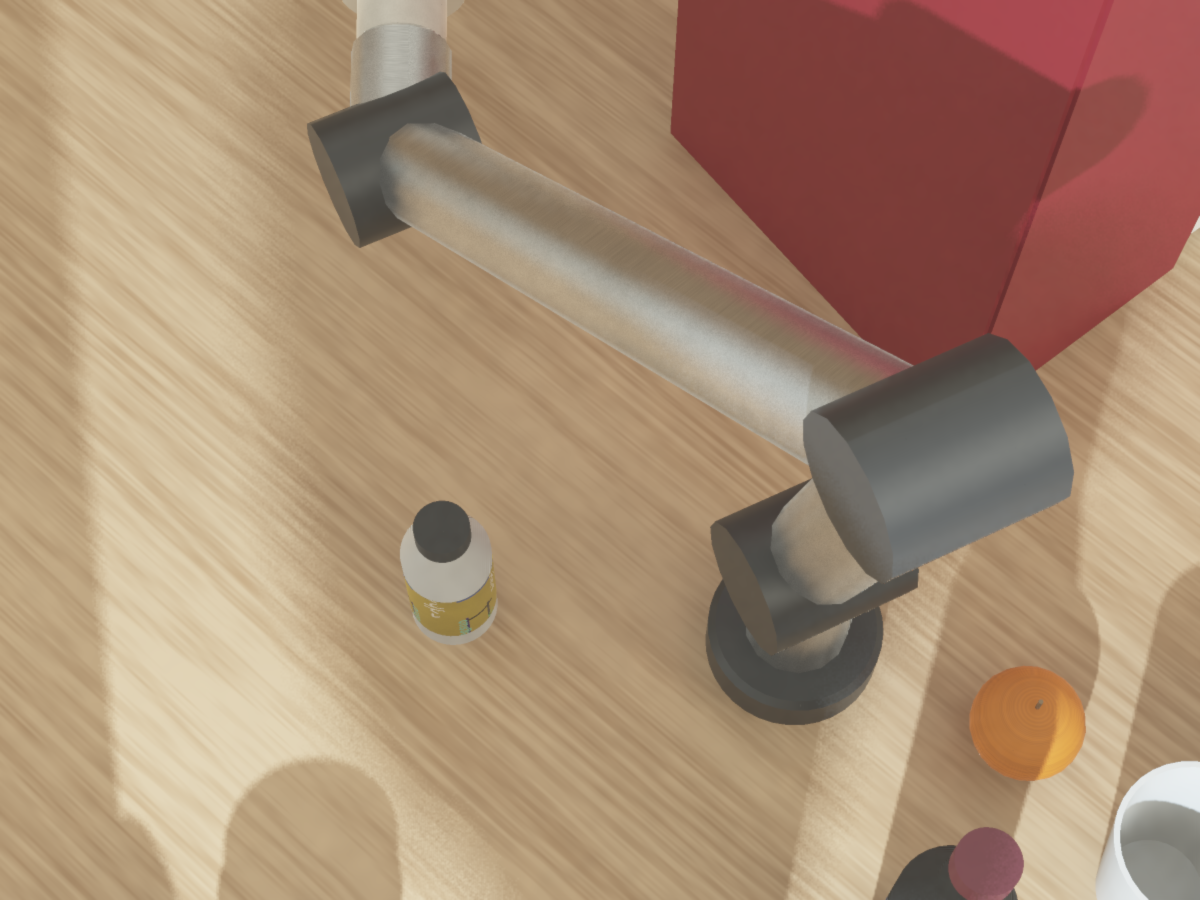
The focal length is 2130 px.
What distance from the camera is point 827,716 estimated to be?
1.176 meters

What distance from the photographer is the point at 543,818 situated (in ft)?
3.811

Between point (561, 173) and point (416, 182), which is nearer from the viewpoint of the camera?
point (416, 182)

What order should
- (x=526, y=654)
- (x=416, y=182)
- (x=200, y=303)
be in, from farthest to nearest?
(x=200, y=303)
(x=526, y=654)
(x=416, y=182)

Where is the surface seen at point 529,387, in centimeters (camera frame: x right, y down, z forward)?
(-4.2, -3.7, 126.9)

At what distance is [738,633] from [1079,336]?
0.294 m

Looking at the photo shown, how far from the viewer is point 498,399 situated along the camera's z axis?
1.266 meters

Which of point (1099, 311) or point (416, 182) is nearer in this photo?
point (416, 182)

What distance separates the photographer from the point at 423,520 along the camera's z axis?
110.9 centimetres

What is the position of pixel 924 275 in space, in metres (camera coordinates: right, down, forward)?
(0.177, -0.095, 1.162)

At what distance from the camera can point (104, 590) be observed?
1.216 metres

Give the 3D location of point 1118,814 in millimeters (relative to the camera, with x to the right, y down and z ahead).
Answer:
(258, 181, 1059)

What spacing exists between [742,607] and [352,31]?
0.507 m

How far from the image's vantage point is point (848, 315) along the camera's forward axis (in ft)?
4.199

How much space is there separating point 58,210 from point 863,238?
0.500 m

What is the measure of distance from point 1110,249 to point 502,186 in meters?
0.348

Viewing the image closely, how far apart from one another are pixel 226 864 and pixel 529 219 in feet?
1.289

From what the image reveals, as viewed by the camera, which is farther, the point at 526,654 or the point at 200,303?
the point at 200,303

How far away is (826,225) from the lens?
1.230 metres

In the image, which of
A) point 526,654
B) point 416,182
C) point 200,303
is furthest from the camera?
point 200,303

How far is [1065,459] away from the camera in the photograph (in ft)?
2.692

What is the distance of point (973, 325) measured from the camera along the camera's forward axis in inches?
45.22

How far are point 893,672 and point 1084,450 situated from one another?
0.599 ft
